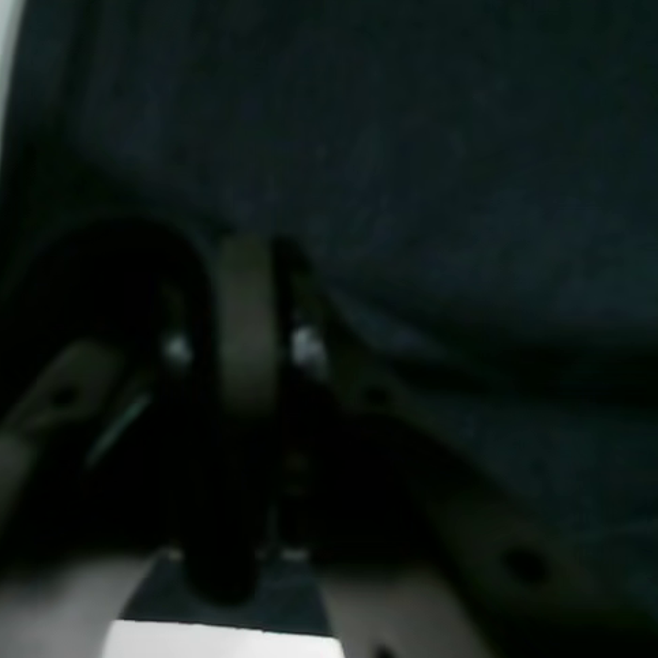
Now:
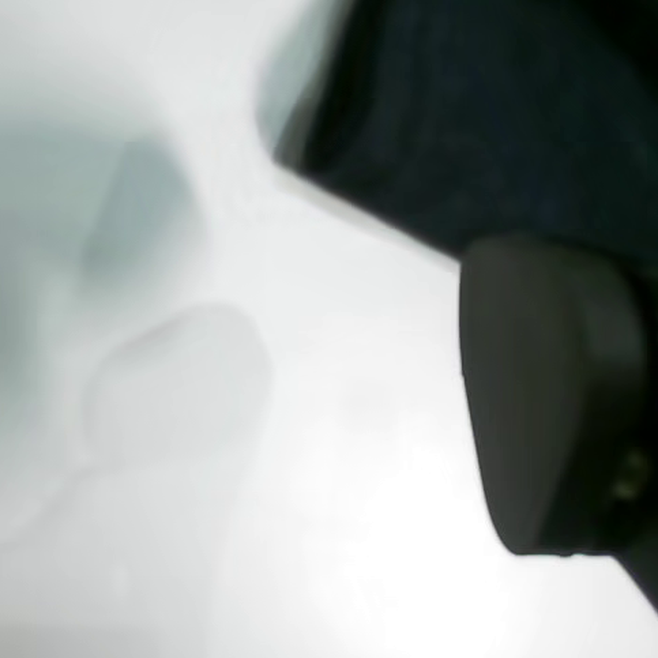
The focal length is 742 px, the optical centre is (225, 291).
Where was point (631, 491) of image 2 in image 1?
on the gripper
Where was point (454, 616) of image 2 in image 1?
out of view
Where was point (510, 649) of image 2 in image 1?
out of view
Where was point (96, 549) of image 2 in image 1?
out of view
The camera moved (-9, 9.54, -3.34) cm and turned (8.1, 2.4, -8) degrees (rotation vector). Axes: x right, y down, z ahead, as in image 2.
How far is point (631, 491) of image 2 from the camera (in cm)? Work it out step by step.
In image 1: it moves with the camera, so can't triangulate
Depth ≈ 7.2 cm
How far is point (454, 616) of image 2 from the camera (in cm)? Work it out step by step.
In image 1: out of view, so can't triangulate
Depth ≈ 18.3 cm
